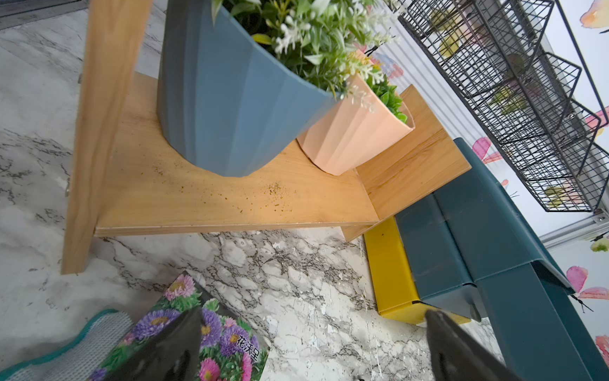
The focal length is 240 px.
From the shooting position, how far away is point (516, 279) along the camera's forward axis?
252 mm

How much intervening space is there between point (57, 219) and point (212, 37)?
7.50 inches

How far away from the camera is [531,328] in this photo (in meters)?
0.227

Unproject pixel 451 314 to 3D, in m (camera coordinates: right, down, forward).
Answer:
(0.234, 0.185, 0.370)

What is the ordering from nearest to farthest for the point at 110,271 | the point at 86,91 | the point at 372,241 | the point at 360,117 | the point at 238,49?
the point at 86,91
the point at 238,49
the point at 110,271
the point at 360,117
the point at 372,241

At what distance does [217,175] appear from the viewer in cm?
21.9

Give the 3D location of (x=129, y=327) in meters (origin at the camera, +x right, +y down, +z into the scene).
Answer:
(-0.125, 0.092, 0.174)

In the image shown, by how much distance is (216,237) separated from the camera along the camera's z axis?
10.65 inches

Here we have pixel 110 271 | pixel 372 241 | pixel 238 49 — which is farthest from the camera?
pixel 372 241

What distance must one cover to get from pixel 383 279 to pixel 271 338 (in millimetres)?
210

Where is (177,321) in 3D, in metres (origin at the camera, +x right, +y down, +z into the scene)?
(-0.046, 0.045, 0.088)

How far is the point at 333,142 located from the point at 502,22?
340mm

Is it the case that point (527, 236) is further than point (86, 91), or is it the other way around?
point (527, 236)

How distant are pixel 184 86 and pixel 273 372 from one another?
25.1 centimetres

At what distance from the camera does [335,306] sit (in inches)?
13.02

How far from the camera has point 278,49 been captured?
0.350ft

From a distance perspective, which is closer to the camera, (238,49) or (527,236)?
(238,49)

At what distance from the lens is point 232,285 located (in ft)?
0.836

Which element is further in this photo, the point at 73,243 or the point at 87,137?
the point at 73,243

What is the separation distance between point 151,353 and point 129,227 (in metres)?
0.107

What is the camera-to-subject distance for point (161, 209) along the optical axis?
0.570 feet

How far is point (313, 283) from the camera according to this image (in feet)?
1.070

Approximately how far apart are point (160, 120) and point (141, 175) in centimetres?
5.1
